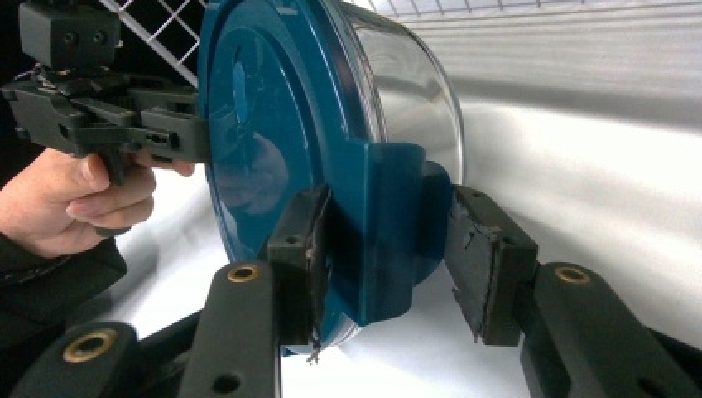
The estimated depth of the spot at (550, 153) from the camera is 164 mm.
Going straight from the spot at (676, 189) to the spot at (275, 120) covers 145 mm.
Between the spot at (118, 33) and the spot at (290, 136), the lens is nearest to the spot at (290, 136).
The spot at (394, 324) sits 174 mm from the camera.
Relative to the camera, the spot at (275, 120) sits at a depth of 123 mm.
